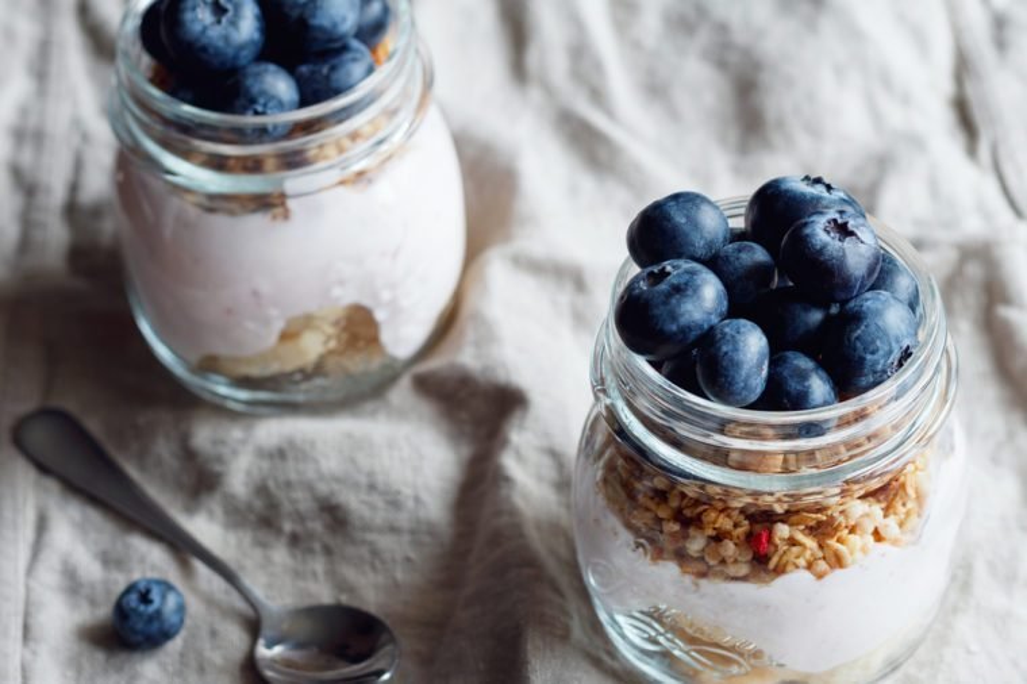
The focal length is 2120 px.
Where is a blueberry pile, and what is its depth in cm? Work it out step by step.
Pixel: (768, 298)
Edge pixels: (630, 281), (916, 314)
Size in pixels = √((916 − 630)² + (314 − 281)²) = 288 px
Actual size ≈ 5.0 cm
Distance from the camera = focal length × actual size / size in pixels = 2120 × 5.0 / 288 = 36.8 cm
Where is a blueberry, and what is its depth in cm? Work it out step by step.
Pixel: (791, 207)
Edge pixels: (746, 223), (841, 188)
Size in pixels = √((841 − 746)² + (223 − 188)²) = 101 px
Actual size ≈ 1.8 cm
Distance from the camera = focal length × actual size / size in pixels = 2120 × 1.8 / 101 = 37.8 cm
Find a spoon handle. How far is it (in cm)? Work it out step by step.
Pixel: (111, 484)
Edge pixels: (24, 417), (268, 608)
Size in pixels = √((268 − 24)² + (608 − 417)²) = 310 px
Actual size ≈ 6.9 cm
Distance from the camera = focal length × actual size / size in pixels = 2120 × 6.9 / 310 = 47.2 cm
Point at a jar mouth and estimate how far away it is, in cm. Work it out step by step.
Pixel: (779, 429)
Edge pixels: (608, 418), (954, 385)
Size in pixels = √((954 − 608)² + (418 − 385)²) = 348 px
Actual size ≈ 6.0 cm
Distance from the camera = focal length × actual size / size in pixels = 2120 × 6.0 / 348 = 36.6 cm
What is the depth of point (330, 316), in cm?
46.0
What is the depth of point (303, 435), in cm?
47.5
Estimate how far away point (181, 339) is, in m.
0.469
